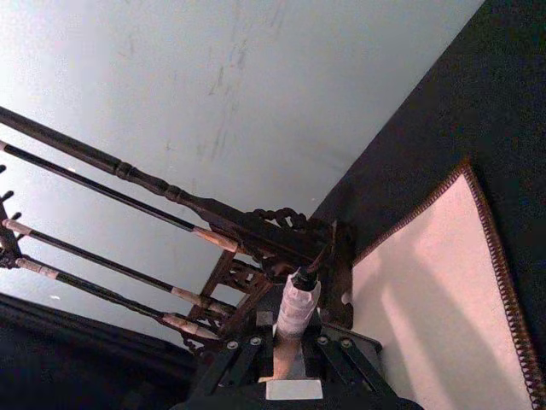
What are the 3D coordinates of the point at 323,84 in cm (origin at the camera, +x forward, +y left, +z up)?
(34.4, -5.4, 12.4)

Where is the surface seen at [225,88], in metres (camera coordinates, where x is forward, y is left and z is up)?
(0.370, 0.050, 0.129)

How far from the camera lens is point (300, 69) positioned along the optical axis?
33.7cm

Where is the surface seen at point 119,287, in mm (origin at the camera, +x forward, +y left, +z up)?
(820, 371, -201)

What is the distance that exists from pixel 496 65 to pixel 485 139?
0.188ft

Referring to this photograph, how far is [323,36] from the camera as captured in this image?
0.310 m

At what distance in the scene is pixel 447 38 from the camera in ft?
0.946

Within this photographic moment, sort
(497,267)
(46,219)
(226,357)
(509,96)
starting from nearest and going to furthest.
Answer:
(226,357) < (497,267) < (509,96) < (46,219)

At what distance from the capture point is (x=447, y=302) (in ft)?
0.561

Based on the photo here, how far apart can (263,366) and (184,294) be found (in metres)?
0.240

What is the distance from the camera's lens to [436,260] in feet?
0.627

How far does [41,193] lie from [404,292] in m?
0.627

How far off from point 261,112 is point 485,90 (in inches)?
8.91

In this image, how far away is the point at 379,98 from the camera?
34.1 centimetres

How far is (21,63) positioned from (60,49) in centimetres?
6.6

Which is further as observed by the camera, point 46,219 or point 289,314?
point 46,219

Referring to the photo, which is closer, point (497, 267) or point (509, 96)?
point (497, 267)

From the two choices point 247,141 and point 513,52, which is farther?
point 247,141

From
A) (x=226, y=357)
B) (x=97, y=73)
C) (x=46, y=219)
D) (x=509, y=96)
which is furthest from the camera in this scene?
(x=46, y=219)

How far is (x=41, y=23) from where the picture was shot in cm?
35.6

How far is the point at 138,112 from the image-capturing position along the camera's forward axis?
0.417 meters

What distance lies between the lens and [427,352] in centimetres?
17.1

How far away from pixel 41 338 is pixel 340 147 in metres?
1.049
